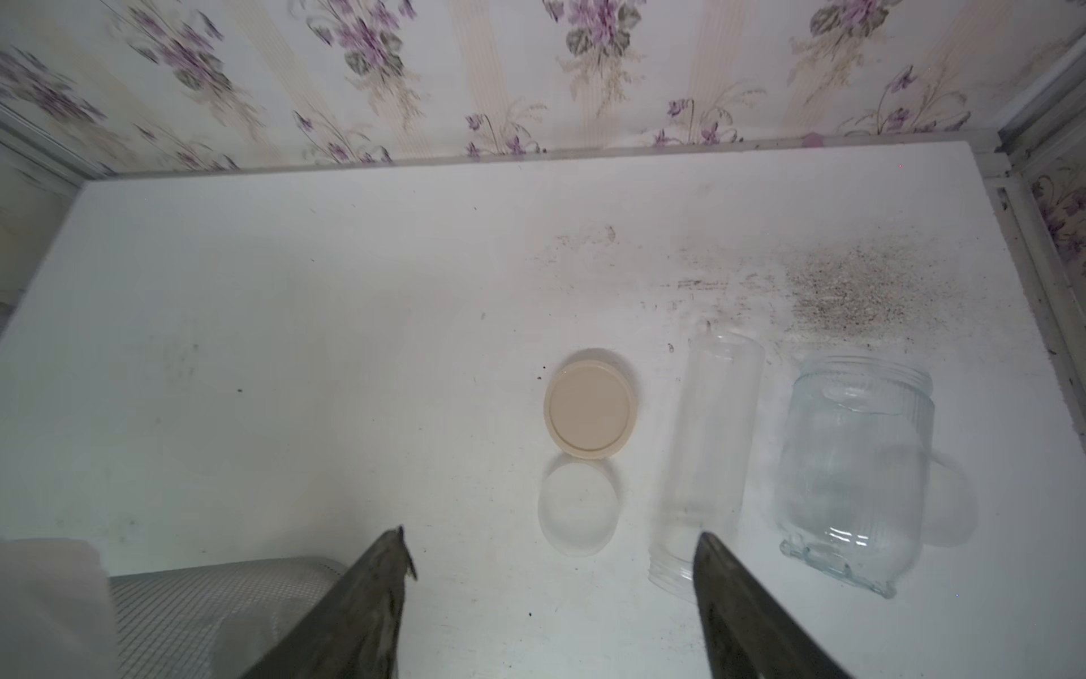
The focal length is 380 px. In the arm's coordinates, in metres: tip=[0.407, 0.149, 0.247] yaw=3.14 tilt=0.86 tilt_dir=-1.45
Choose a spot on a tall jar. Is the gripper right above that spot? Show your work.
Tall jar: pixel (714, 459)
Where the gripper would land: (590, 521)
Error right in the picture: about 0.104 m
Error up in the picture: about 0.045 m
Picture right, in the arm's axes = (cos(yaw), sin(yaw)) = (cos(3.14), sin(3.14)) = (-1.000, 0.002)
Picture up, in the arm's axes = (-sin(yaw), cos(yaw)) = (-0.002, -1.000)
Move = error right * picture right + error up * picture up = 0.104 * (-1.000, 0.002) + 0.045 * (-0.002, -1.000) = (-0.104, -0.045) m
Target = tip + move = (0.407, 0.149) + (-0.104, -0.045) = (0.303, 0.104) m
Distance to move = sqrt((-0.104)^2 + (-0.045)^2) = 0.113 m
Lined up (within 0.02 m)? 0.113 >= 0.02, so no
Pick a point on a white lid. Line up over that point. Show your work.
White lid: pixel (578, 508)
Where the gripper would land: (590, 521)
Error right in the picture: about -0.009 m
Error up in the picture: about 0.009 m
Picture right, in the arm's axes = (cos(yaw), sin(yaw)) = (cos(3.14), sin(3.14)) = (-1.000, 0.002)
Picture up, in the arm's axes = (-sin(yaw), cos(yaw)) = (-0.002, -1.000)
Move = error right * picture right + error up * picture up = -0.009 * (-1.000, 0.002) + 0.009 * (-0.002, -1.000) = (0.009, -0.009) m
Target = tip + move = (0.407, 0.149) + (0.009, -0.009) = (0.416, 0.140) m
Distance to move = sqrt(0.009^2 + (-0.009)^2) = 0.013 m
Lined up before moving (within 0.02 m)? 0.013 < 0.02, so yes
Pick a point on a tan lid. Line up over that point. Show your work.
Tan lid: pixel (590, 409)
Where the gripper would land: (590, 521)
Error right in the picture: about 0.003 m
Error up in the picture: about 0.085 m
Picture right, in the arm's axes = (cos(yaw), sin(yaw)) = (cos(3.14), sin(3.14)) = (-1.000, 0.002)
Picture up, in the arm's axes = (-sin(yaw), cos(yaw)) = (-0.002, -1.000)
Move = error right * picture right + error up * picture up = 0.003 * (-1.000, 0.002) + 0.085 * (-0.002, -1.000) = (-0.003, -0.085) m
Target = tip + move = (0.407, 0.149) + (-0.003, -0.085) = (0.404, 0.064) m
Distance to move = sqrt((-0.003)^2 + (-0.085)^2) = 0.085 m
Lined up before moving (within 0.02 m)? 0.085 >= 0.02, so no
